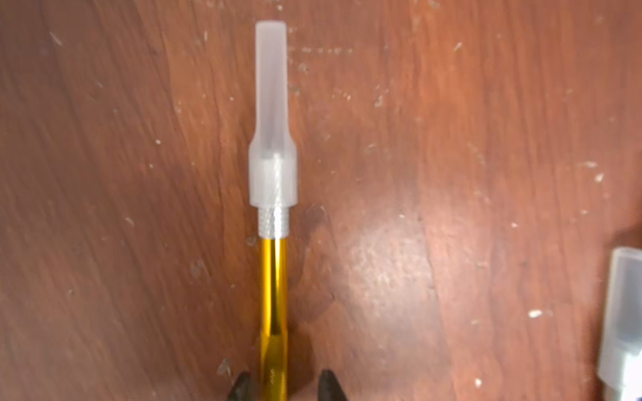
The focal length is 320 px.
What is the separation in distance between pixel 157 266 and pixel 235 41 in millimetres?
63

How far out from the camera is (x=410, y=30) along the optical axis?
0.09 meters

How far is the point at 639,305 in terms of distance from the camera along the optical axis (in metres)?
0.10

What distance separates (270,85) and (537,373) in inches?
4.83

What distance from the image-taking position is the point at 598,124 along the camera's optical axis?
10.1 cm

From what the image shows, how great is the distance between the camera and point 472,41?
9.2cm

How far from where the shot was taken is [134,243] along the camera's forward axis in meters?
0.09

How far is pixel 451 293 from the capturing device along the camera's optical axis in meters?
0.10

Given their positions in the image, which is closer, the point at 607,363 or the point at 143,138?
the point at 143,138

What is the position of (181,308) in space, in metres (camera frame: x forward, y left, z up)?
(0.094, 0.043, -0.031)

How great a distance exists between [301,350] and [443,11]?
0.328 ft

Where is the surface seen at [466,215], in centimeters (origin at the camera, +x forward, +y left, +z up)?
(10.1, -4.3, -0.4)

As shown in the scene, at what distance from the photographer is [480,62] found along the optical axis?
93mm

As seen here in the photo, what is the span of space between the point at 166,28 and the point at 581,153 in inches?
4.78

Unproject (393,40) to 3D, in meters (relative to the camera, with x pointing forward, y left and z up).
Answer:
(0.088, -0.019, 0.040)

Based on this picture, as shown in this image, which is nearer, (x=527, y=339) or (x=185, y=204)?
(x=185, y=204)

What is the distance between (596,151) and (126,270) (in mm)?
142

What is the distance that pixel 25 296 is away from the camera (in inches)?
3.44

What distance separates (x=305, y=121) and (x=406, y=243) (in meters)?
0.05

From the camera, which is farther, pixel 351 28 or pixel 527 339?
pixel 527 339

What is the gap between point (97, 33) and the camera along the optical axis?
7.7cm
